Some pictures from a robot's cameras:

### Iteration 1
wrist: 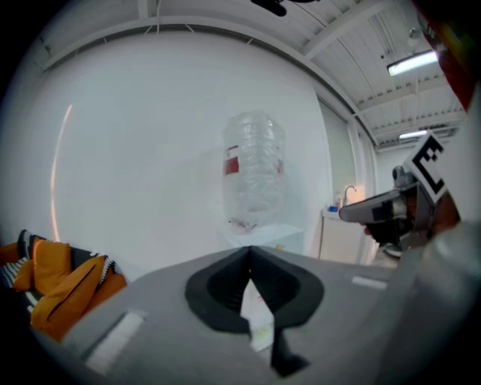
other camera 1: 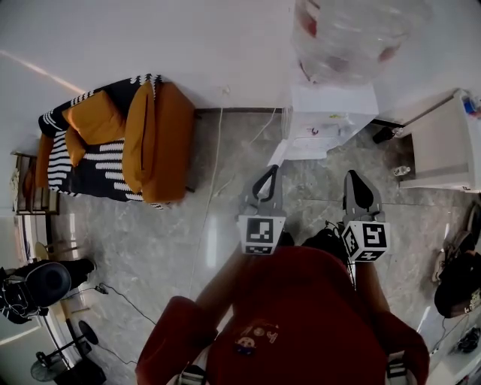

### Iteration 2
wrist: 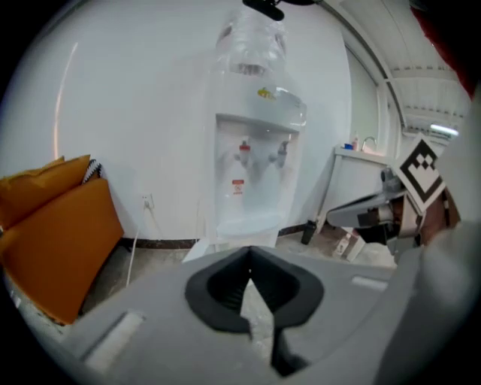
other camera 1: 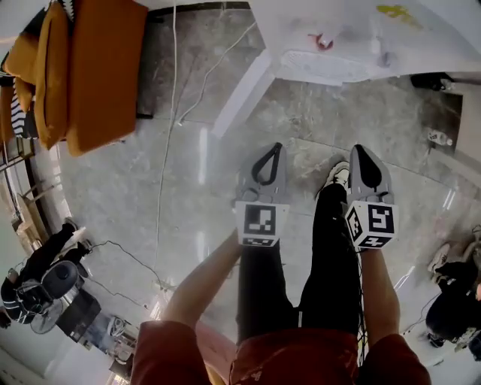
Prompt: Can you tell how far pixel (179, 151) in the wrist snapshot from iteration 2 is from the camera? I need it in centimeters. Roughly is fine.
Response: Looks like 53 cm.

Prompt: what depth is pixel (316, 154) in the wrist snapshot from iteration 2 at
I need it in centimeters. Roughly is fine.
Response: It's 77 cm away.

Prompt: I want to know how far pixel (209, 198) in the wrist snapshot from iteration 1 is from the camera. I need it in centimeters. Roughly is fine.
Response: I'd estimate 63 cm.

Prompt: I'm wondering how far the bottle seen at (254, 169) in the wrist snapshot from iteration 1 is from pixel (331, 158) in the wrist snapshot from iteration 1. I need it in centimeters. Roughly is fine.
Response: 144 cm or so.

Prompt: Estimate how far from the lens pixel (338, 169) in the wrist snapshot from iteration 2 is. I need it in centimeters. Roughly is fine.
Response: Approximately 79 cm.

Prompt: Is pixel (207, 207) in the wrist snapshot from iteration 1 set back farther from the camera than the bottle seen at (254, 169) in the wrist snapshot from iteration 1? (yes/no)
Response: Yes.

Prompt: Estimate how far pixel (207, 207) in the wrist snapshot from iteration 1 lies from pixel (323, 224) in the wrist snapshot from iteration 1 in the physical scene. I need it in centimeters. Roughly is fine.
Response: About 113 cm.

